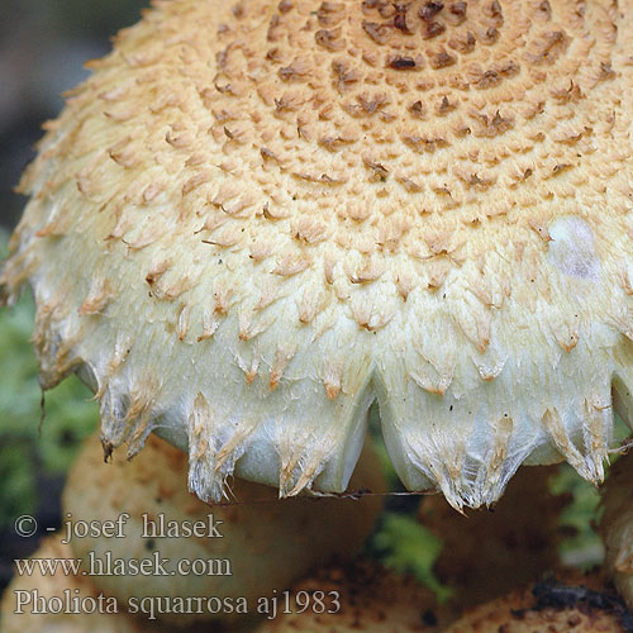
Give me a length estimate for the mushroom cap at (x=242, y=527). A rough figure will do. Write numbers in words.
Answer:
Thirty-nine millimetres.
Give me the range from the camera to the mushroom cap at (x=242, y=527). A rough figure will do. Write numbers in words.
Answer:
One hundred seventy-six millimetres.
